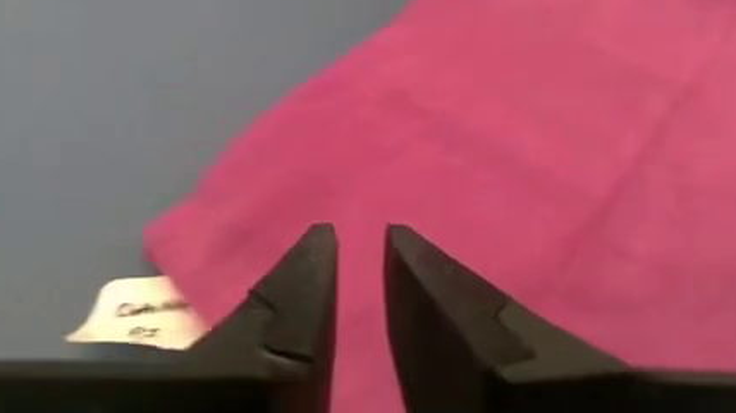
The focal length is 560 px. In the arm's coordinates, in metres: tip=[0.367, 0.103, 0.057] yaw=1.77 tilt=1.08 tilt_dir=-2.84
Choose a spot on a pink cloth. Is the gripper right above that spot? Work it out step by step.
Pink cloth: at (588, 117)
Where the gripper would land: (391, 361)
Gap right in the image: about 0.079 m
Gap up in the image: about 0.081 m
Image right, in the arm's axes = (cos(yaw), sin(yaw)) = (cos(1.77), sin(1.77)) = (-0.198, 0.980)
Image up, in the arm's axes = (-sin(yaw), cos(yaw)) = (-0.980, -0.198)
Move = gap right * image right + gap up * image up = 0.079 * (-0.198, 0.980) + 0.081 * (-0.980, -0.198) = (-0.095, 0.061) m
New position = tip + move = (0.367, 0.103) + (-0.095, 0.061) = (0.272, 0.164) m
Distance to move = sqrt((-0.095)^2 + 0.061^2) = 0.113 m
Lined up (within 0.02 m)? 0.113 >= 0.02, so no
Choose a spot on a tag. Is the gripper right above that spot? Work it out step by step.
Tag: at (141, 315)
Where the gripper would land: (391, 361)
Gap right in the image: about -0.077 m
Gap up in the image: about 0.018 m
Image right, in the arm's axes = (cos(yaw), sin(yaw)) = (cos(1.77), sin(1.77)) = (-0.198, 0.980)
Image up, in the arm's axes = (-sin(yaw), cos(yaw)) = (-0.980, -0.198)
Move = gap right * image right + gap up * image up = -0.077 * (-0.198, 0.980) + 0.018 * (-0.980, -0.198) = (-0.002, -0.079) m
New position = tip + move = (0.367, 0.103) + (-0.002, -0.079) = (0.365, 0.024) m
Distance to move = sqrt((-0.002)^2 + (-0.079)^2) = 0.079 m
Lined up (within 0.02 m)? 0.079 >= 0.02, so no
